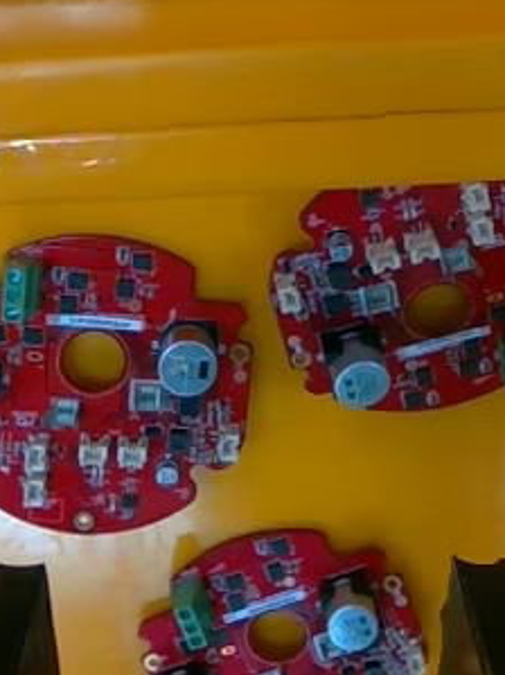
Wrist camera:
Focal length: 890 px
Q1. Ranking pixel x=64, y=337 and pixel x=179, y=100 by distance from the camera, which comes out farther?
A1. pixel x=64, y=337

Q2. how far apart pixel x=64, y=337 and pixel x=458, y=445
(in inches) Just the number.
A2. 5.1

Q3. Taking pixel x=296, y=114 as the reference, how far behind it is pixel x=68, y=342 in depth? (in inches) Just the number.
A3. 3.5

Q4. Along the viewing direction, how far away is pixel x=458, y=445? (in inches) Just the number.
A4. 11.5

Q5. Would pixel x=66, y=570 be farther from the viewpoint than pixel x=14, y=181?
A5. yes

